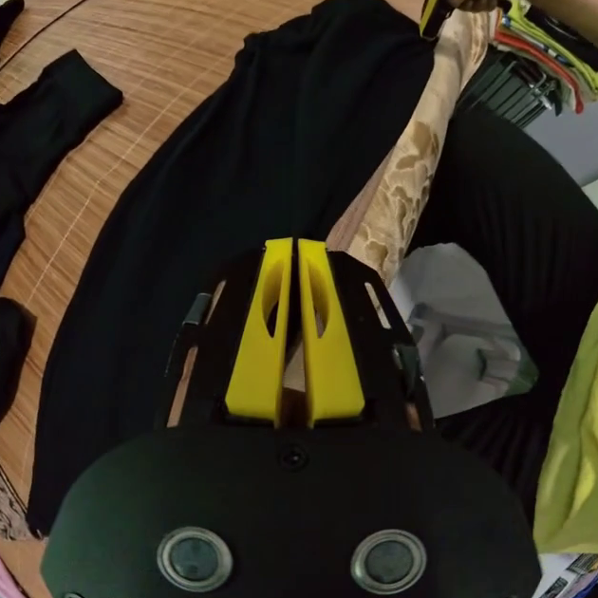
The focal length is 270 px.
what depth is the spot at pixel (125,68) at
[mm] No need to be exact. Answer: 285
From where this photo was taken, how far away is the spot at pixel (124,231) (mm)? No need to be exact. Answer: 269
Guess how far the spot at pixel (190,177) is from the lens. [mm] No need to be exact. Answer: 280
